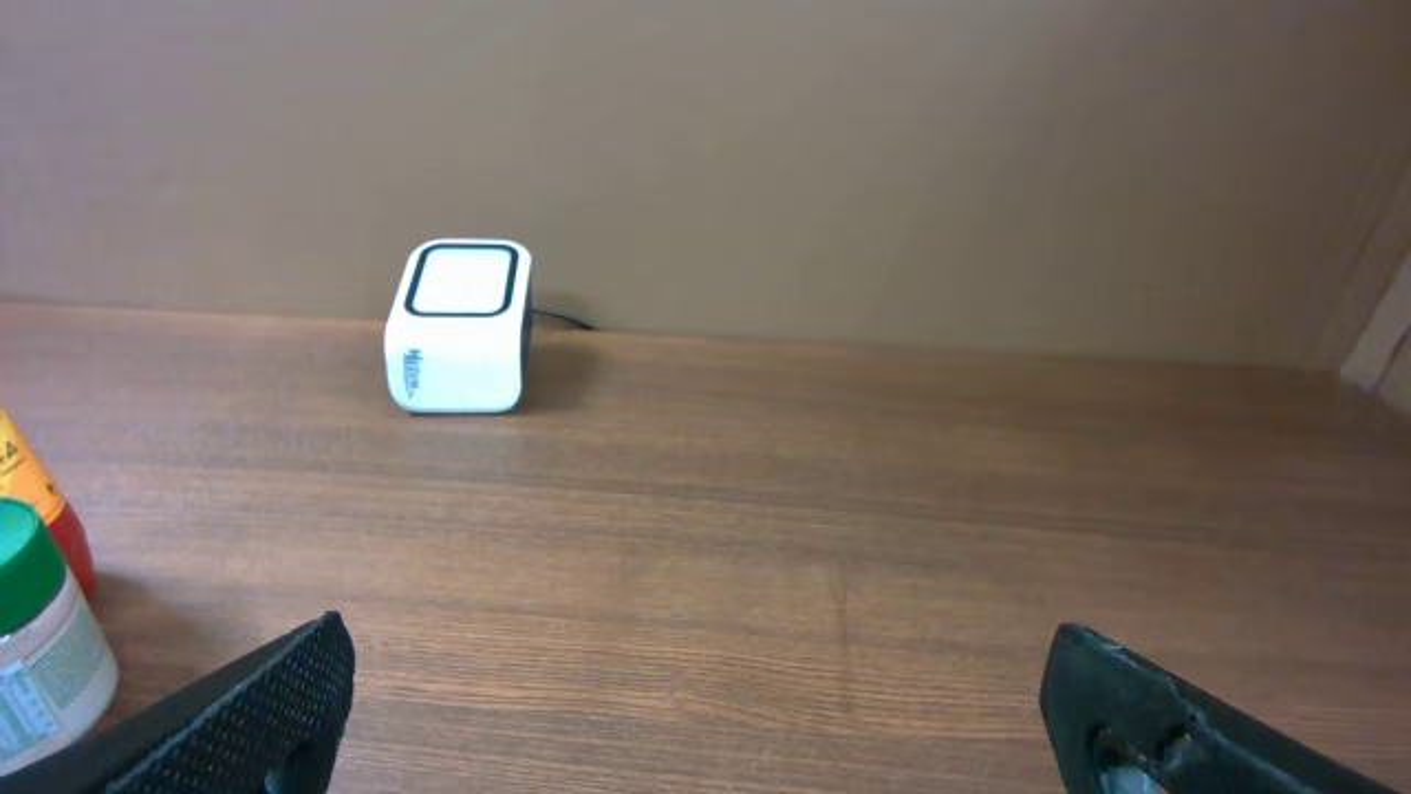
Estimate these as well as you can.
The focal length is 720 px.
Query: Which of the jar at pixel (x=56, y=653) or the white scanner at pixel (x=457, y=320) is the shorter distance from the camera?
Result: the jar
